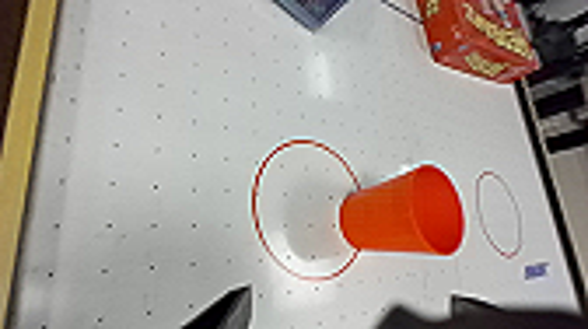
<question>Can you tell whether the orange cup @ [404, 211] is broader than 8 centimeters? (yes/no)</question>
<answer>no</answer>
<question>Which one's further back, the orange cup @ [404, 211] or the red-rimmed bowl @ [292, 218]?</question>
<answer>the red-rimmed bowl</answer>
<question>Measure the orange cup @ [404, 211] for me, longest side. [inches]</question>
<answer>~3.9 inches</answer>
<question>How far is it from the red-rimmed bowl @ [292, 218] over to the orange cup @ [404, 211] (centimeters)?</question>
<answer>~9.0 centimeters</answer>
